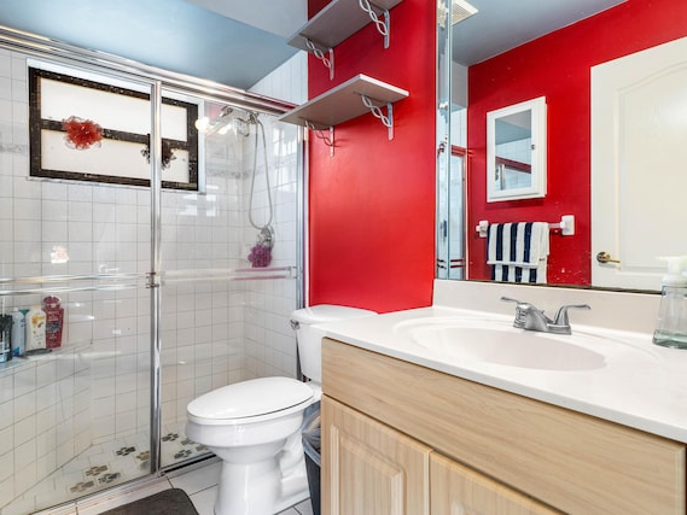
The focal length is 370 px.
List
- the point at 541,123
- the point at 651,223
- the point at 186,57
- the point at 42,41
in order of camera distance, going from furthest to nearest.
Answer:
the point at 186,57
the point at 42,41
the point at 541,123
the point at 651,223

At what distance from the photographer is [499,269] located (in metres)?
1.16

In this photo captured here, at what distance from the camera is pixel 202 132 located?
1875mm

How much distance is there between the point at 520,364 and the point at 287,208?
147 centimetres

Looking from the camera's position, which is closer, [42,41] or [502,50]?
[502,50]

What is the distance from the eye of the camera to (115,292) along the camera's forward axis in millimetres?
1765

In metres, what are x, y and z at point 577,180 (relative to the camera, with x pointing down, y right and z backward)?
(-0.21, 0.63, -0.99)

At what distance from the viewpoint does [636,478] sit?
1.45ft

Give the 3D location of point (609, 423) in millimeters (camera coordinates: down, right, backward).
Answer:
(213, 339, -472)

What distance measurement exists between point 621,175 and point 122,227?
1969 mm

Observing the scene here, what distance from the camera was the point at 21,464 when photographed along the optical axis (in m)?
1.53

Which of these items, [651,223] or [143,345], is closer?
[651,223]

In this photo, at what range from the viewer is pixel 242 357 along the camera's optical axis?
2.16 metres

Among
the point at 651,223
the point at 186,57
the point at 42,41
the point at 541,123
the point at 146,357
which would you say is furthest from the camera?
the point at 186,57

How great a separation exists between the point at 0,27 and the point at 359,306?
1.72 metres

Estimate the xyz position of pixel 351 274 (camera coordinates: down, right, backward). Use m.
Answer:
(0.08, 0.04, -1.70)

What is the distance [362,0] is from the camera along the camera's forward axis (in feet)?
4.64

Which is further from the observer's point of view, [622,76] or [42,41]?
[42,41]

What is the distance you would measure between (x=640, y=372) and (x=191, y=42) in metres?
2.39

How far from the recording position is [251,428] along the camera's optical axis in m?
1.29

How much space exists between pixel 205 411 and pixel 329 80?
1568 mm

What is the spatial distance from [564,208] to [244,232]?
1.52 metres

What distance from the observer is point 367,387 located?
2.66 ft
